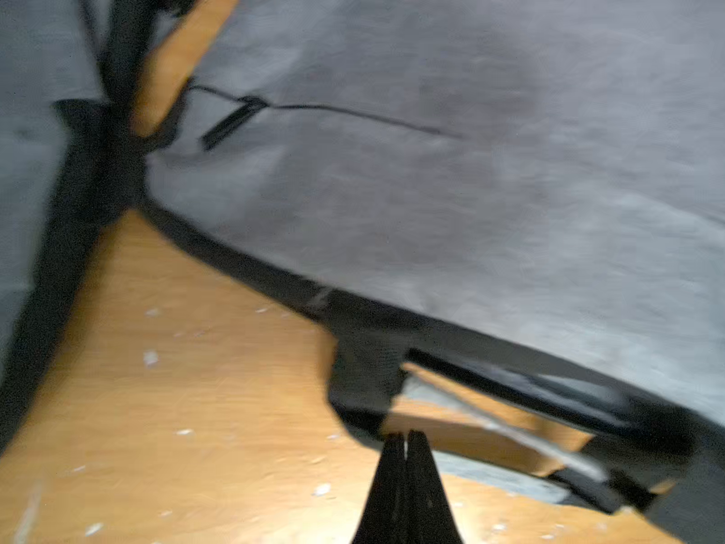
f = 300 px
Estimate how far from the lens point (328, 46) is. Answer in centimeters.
It's about 16.9 cm away.

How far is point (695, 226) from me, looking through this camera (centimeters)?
Depth: 11.4 cm.

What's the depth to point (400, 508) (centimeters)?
Maybe 6.8 cm.

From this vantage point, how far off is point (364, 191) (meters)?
Its depth is about 0.145 m.

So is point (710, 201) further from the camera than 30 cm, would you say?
no

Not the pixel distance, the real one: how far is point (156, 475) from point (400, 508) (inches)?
My estimate is 5.6 in.

